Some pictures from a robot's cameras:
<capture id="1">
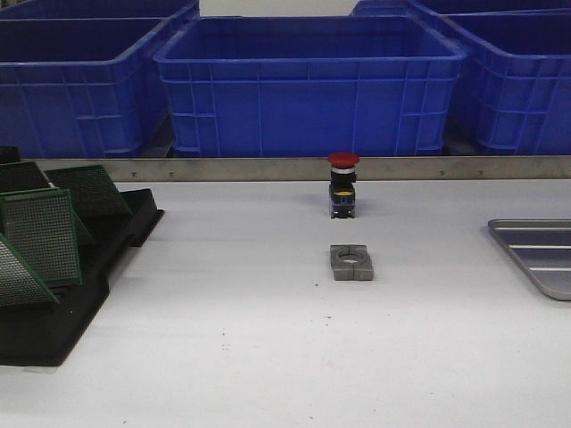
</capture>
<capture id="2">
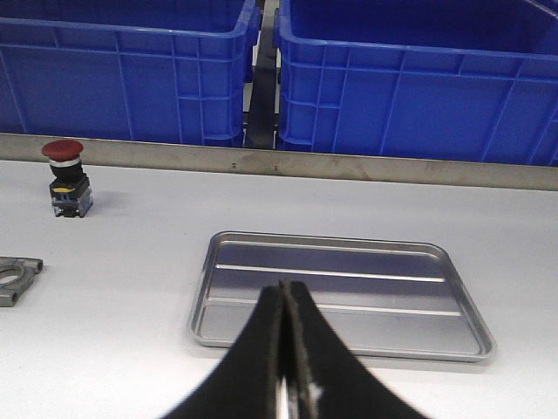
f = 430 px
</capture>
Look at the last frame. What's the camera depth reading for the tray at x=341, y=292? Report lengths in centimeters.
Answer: 38.3
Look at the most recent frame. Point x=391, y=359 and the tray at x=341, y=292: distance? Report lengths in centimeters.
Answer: 7.4
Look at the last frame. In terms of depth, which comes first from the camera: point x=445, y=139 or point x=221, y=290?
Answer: point x=221, y=290
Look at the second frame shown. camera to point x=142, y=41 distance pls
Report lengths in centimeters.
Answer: 49.5
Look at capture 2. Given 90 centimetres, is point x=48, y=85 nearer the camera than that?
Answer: Yes
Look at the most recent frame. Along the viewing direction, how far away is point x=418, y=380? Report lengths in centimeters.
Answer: 31.0
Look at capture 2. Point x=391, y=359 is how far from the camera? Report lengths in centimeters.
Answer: 32.5
